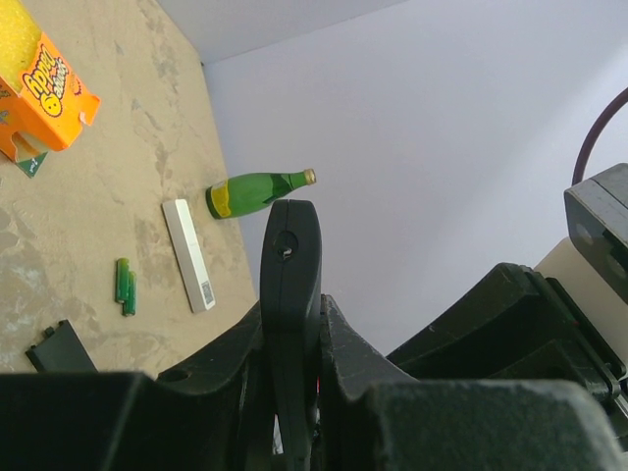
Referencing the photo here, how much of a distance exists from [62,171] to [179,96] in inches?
14.45

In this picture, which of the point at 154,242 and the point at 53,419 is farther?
the point at 154,242

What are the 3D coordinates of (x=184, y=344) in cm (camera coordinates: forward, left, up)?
(45.4, 16.1, -12.7)

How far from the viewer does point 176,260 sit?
48.8cm

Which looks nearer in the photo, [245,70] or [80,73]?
[80,73]

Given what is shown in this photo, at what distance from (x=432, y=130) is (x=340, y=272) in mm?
359

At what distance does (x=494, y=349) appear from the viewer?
0.178 meters

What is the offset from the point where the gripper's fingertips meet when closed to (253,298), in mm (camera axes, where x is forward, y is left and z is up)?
(622, 126, -97)

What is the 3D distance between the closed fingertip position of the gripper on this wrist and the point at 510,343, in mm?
103

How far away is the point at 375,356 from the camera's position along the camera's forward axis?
8.5cm

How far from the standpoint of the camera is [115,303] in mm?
349

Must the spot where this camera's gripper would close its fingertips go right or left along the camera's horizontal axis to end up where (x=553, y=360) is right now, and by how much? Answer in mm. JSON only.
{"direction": "right", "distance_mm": 98}

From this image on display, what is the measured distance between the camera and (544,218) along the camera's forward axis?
2.548 ft

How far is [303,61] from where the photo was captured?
853 mm

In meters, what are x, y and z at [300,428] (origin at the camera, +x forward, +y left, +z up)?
(0.108, 0.006, -0.054)

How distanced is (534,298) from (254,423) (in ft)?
0.455

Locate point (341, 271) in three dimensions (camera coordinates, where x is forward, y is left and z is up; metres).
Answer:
(0.811, -0.046, -0.069)

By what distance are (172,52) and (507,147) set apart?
2.219ft

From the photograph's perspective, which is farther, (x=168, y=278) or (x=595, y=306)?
(x=168, y=278)

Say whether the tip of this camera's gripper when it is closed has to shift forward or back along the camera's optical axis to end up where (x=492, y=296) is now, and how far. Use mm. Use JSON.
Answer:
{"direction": "forward", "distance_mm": 29}

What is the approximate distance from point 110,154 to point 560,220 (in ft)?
2.642

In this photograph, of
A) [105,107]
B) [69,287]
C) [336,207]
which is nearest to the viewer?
[69,287]

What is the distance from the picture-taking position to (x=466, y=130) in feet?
2.639

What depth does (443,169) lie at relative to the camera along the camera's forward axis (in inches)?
31.66

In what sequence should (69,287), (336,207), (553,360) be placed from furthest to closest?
(336,207) > (69,287) > (553,360)

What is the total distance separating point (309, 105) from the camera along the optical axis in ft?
2.768

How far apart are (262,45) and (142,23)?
13.40 inches
